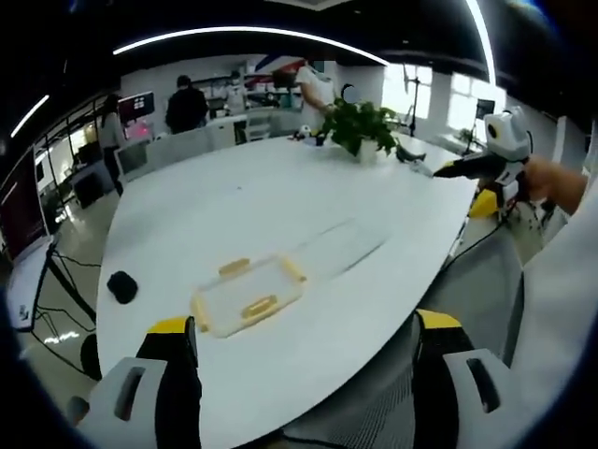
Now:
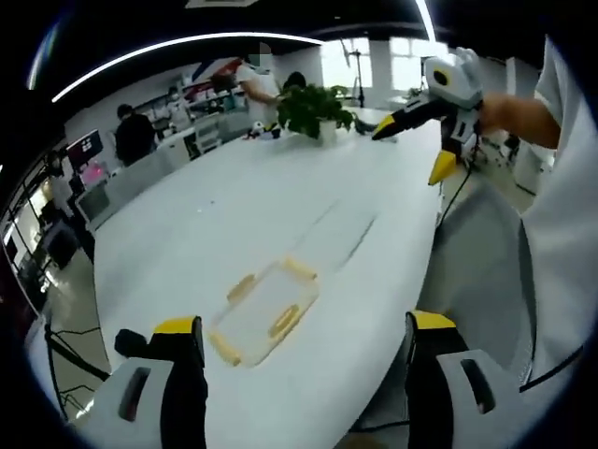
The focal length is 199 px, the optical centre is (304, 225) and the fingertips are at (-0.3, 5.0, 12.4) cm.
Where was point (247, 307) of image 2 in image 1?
[233, 287]
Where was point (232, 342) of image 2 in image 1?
[208, 312]
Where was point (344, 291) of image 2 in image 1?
[326, 300]
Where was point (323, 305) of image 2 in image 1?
[303, 306]
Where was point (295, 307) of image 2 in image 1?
[274, 298]
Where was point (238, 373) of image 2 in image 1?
[202, 339]
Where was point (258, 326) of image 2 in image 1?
[235, 306]
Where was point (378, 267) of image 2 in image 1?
[369, 288]
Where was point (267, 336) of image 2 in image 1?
[239, 316]
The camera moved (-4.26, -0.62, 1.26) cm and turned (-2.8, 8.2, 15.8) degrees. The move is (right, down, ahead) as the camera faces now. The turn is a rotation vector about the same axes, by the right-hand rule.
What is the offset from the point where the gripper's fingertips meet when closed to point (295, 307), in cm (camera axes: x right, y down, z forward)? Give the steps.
In image 1: (274, 298)
Lens distortion: small
With the camera's turn undone = (274, 298) rotated by (2.8, -8.2, -15.8) degrees = (265, 298)
Shift in x = 265 - 295 = -30 px
Pixels from centre = 265 - 304 = -39 px
Depth = (focal length × move right - pixels from centre × move ahead) / shift = (199 × (-4.26) - (-39) × 1.26) / (-30) = (-847.74 - (-49.14)) / (-30) = -798.6 / (-30) = 26.6 cm
Right of the camera ≈ -1.2 cm
Down from the camera ≈ 11.7 cm
Offset = (right, down, depth) - fingertips = (-1.2, 11.7, 26.6) - (-0.3, 5.0, 12.4) = (-0.9, 6.7, 14.2) cm
Would closing now pinch that exact spot? no
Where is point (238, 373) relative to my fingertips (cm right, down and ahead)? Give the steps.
In image 1: (202, 339)
Lens distortion: noticeable, but triangulation still works here
With the camera's turn undone = (202, 339) rotated by (2.8, -8.2, -15.8) degrees = (204, 363)
Shift in x = 204 - 238 = -34 px
Pixels from centre = 204 - 304 = -100 px
Depth = (focal length × move right - pixels from centre × move ahead) / shift = (199 × (-4.26) - (-100) × 1.26) / (-34) = (-847.74 - (-126)) / (-34) = -721.74 / (-34) = 21.2 cm
Right of the camera ≈ -9.3 cm
Down from the camera ≈ 21.0 cm
Offset = (right, down, depth) - fingertips = (-9.3, 21.0, 21.2) - (-0.3, 5.0, 12.4) = (-9.0, 16.0, 8.8) cm
Would closing now pinch that exact spot? no
